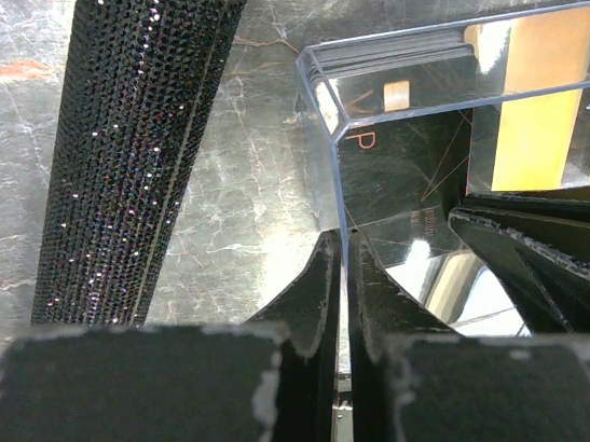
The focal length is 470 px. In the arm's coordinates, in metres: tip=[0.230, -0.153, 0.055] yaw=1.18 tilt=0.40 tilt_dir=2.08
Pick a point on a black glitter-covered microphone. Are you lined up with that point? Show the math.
Black glitter-covered microphone: pixel (136, 118)
Going straight down, the gripper lands at: (315, 164)
Error right in the image ≈ -0.053 m
Error up in the image ≈ 0.045 m
Image right, in the arm's axes = (cos(yaw), sin(yaw)) = (cos(1.18), sin(1.18)) = (0.381, 0.925)
Image up, in the arm's axes = (-sin(yaw), cos(yaw)) = (-0.925, 0.381)
Move = error right × image right + error up × image up = -0.053 × (0.381, 0.925) + 0.045 × (-0.925, 0.381) = (-0.062, -0.032) m
New position = tip + move = (0.230, -0.153) + (-0.062, -0.032) = (0.168, -0.185) m
Length of the move = √((-0.062)² + (-0.032)²) = 0.070 m
Lined up (within 0.02 m)? 0.070 ≥ 0.02, so no
